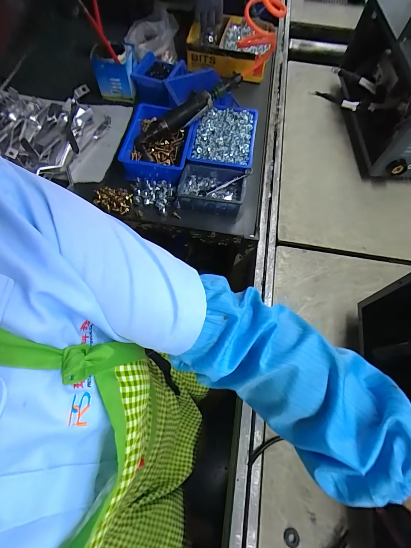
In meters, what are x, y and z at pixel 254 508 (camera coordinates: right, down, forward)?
(0.075, 0.359, 0.413)

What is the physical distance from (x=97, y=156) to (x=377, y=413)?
2.399ft

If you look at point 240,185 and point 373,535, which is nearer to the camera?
point 373,535

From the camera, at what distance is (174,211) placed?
24.57 inches

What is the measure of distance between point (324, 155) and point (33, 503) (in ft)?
2.753

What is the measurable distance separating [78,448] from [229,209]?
0.497m

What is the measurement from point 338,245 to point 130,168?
0.504m

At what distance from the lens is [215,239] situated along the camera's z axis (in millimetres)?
627

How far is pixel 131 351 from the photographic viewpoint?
269 mm

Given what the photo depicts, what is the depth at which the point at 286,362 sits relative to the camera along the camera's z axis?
23.4 centimetres

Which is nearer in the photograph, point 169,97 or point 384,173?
point 384,173

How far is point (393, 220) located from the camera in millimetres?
627

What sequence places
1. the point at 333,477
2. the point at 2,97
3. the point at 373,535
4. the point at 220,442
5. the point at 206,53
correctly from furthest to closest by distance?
1. the point at 220,442
2. the point at 206,53
3. the point at 2,97
4. the point at 373,535
5. the point at 333,477

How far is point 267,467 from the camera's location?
43.7 centimetres

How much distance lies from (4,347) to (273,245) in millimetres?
536

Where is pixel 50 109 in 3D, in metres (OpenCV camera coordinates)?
(-0.411, -0.436, 0.716)

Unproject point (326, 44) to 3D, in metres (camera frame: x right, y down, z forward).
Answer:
(0.423, -0.802, 0.942)

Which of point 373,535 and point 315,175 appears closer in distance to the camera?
point 373,535

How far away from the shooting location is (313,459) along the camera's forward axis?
0.236 metres

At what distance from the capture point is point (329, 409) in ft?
0.727

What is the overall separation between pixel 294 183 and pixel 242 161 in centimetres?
15.8

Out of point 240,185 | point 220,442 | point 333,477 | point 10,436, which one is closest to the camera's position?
point 10,436

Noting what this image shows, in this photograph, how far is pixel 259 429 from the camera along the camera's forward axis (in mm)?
462
